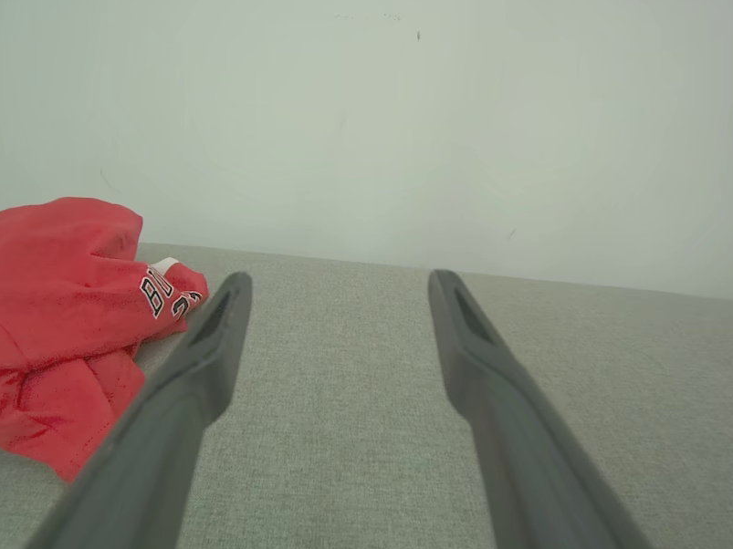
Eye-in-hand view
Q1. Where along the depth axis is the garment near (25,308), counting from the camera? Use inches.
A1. ~8.9 in

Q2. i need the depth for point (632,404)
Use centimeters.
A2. ~32.2 cm

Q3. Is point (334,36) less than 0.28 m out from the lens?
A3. no

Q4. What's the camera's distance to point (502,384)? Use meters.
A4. ~0.078 m

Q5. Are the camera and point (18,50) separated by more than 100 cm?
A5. no

